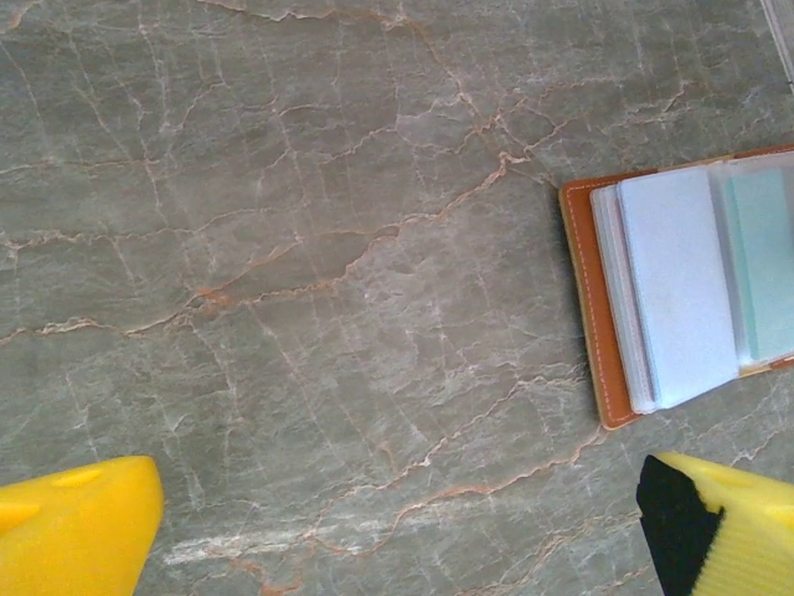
1. Is the teal-green credit card seen at <761, 261> less than 16 centimetres from where the fingers end?
1) No 2) Yes
1) No
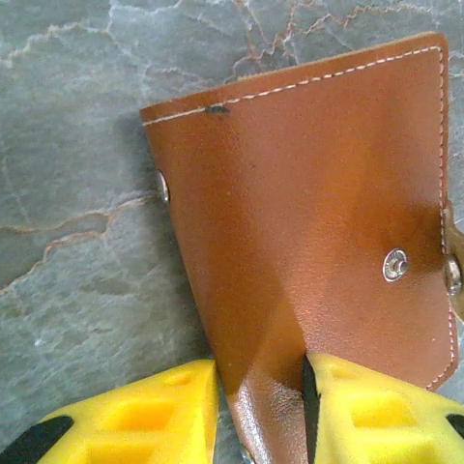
2. Is the brown leather wallet seen at <311, 222> less than 8.9 centimetres from where the fingers end?
1) Yes 2) No
1) Yes
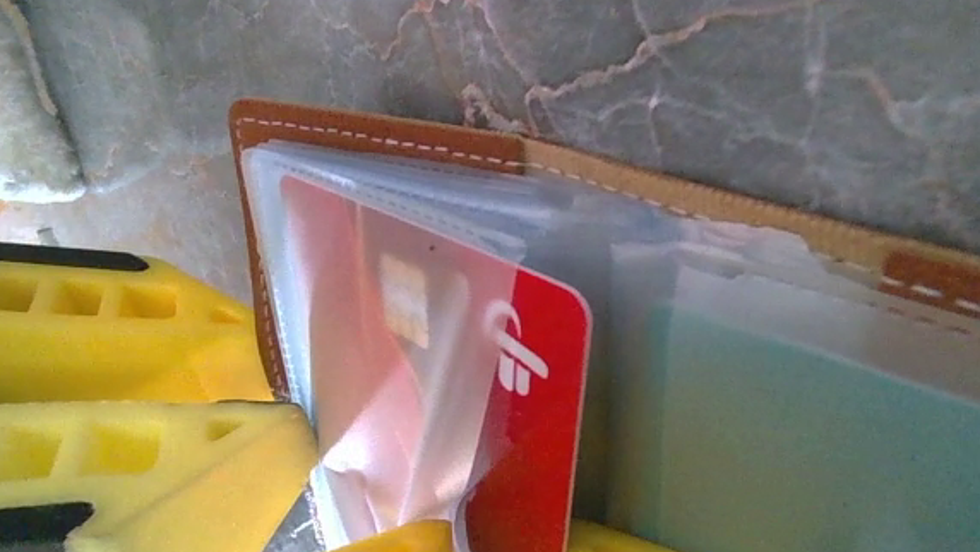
3. Is the teal card seen at <800, 458> less than 2 centimetres from where the fingers end?
1) Yes 2) No
2) No
